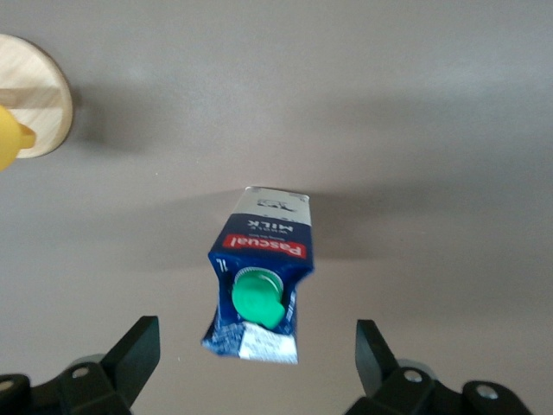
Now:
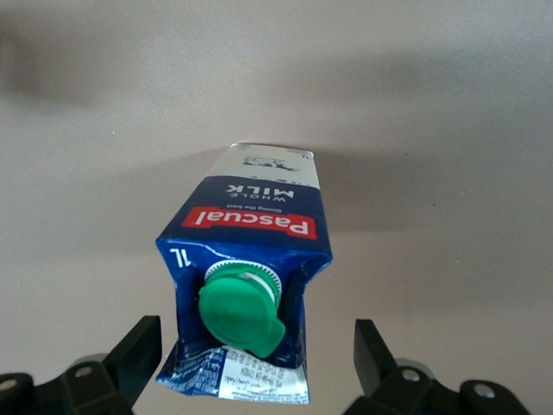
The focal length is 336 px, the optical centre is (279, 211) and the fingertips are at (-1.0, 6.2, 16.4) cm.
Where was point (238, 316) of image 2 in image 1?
[256, 301]
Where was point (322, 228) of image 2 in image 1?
[310, 251]
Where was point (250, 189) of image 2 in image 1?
[263, 224]
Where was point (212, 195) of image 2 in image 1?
[239, 227]
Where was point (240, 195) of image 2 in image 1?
[257, 228]
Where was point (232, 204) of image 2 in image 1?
[252, 233]
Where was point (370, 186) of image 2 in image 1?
[352, 223]
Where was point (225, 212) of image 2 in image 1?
[248, 238]
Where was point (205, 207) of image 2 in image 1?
[235, 234]
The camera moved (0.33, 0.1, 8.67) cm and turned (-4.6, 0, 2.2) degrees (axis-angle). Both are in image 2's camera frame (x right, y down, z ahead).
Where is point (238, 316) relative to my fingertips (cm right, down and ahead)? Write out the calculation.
In image 1: (256, 301)
Lens distortion: small
Without the rotation = (256, 301) rotated by (4.6, 0, -2.2) degrees = (259, 273)
Parallax in y = 273 - 316 = -43 px
Pixels from centre = 273 - 211 = 62 px
Depth = (focal length * move down - pixels from centre * move ahead) / parallax = (336 * 0.1 - 62 * 8.67) / (-43) = (33.6 - 537.54) / (-43) = -503.94 / (-43) = 11.7 cm
Right of the camera = (x - centre x) * depth / focal length = (238 - 279) * 11.7 / 336 = -1.4 cm
Down from the camera = (y - centre y) * depth / focal length = (316 - 211) * 11.7 / 336 = 3.7 cm
Offset = (right, down, depth) - fingertips = (-1.4, 3.7, 11.7) - (-1.0, 6.2, 16.4) = (-0.4, -2.5, -4.7) cm
Between the fingers? no
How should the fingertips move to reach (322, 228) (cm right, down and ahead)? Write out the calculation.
In image 1: (310, 251)
Lens distortion: small
Without the rotation = (310, 251) rotated by (4.6, 0, -2.2) degrees = (311, 223)
Parallax in x = 311 - 322 = -11 px
Pixels from centre = 311 - 279 = 32 px
Depth = (focal length * move right - pixels from centre * move ahead) / parallax = (336 * 0.33 - 32 * 8.67) / (-11) = (110.88 - 277.44) / (-11) = -166.56 / (-11) = 15.1 cm
Right of the camera = (x - centre x) * depth / focal length = (322 - 279) * 15.1 / 336 = 1.9 cm
Down from the camera = (y - centre y) * depth / focal length = (228 - 211) * 15.1 / 336 = 0.8 cm
Offset = (right, down, depth) - fingertips = (1.9, 0.8, 15.1) - (-1.0, 6.2, 16.4) = (2.9, -5.4, -1.3) cm
Between the fingers? no
